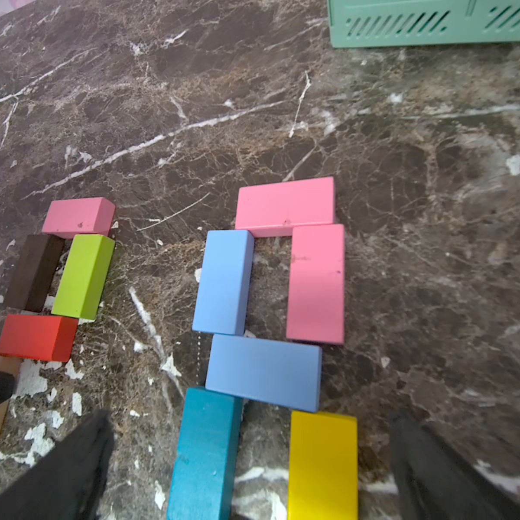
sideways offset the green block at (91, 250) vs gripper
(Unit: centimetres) Measured left/right from the fingertips, the green block at (91, 250) sits 12.3 centimetres to the left.
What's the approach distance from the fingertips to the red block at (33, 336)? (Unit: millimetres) Ignoring sideways offset, the red block at (33, 336) is ahead of the fingertips along the gripper's axis by 107 millimetres.
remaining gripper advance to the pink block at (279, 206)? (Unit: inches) The forward offset of the pink block at (279, 206) from the gripper's fingertips along the gripper's pointing direction is 4.4 inches.
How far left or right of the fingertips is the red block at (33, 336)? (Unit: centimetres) To be in line with the red block at (33, 336), the fingertips should slide 16.2 centimetres to the left.
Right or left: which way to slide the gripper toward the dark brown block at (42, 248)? For alignment with the dark brown block at (42, 248), the direction of travel is left.
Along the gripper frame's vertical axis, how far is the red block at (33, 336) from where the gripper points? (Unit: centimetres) The up/down offset of the red block at (33, 336) from the tool axis, in the gripper frame, is 5.6 centimetres down.
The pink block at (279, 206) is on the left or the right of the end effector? Horizontally, the pink block at (279, 206) is offset from the gripper to the right.
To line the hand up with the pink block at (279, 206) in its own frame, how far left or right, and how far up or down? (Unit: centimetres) The in-plane displacement from the gripper axis to the pink block at (279, 206) amounts to 1.7 centimetres to the right and 3.6 centimetres up.
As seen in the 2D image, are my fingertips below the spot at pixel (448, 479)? No.
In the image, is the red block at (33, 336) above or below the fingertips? The red block at (33, 336) appears above the fingertips in the image.
